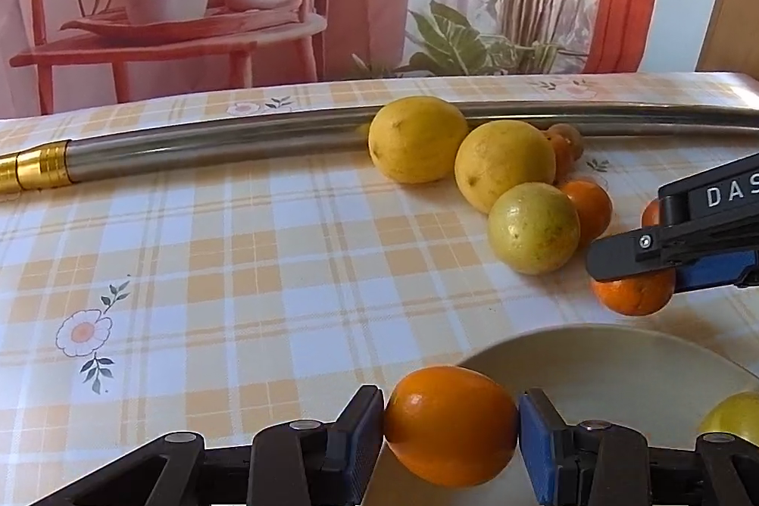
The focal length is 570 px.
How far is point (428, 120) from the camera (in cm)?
32.3
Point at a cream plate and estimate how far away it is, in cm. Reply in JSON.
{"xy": [610, 360], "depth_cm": 23.6}
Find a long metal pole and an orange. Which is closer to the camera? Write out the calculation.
Long metal pole: pixel (217, 151), depth ≈ 34.3 cm
Orange: pixel (451, 426), depth ≈ 13.2 cm
Depths: 13.2 < 34.3
Closer: orange
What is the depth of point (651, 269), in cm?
20.9
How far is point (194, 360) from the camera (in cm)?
23.4
